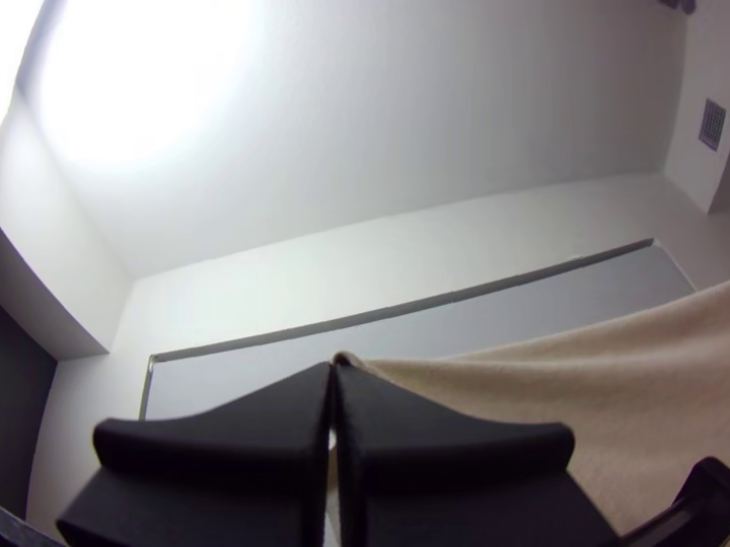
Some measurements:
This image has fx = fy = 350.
The surface at (153,96) and the surface at (51,254) are 0.600 m apart.
The surface at (493,142) and the surface at (462,208) are 0.264 m apart.
The surface at (258,77) and the surface at (219,151) are 0.264 m apart.
Compared with the surface at (51,254), the surface at (493,142) is farther from the lens by 0.318 m.
In camera coordinates, the surface at (258,77) has a depth of 0.839 m.
The surface at (309,252) is at a depth of 1.170 m.
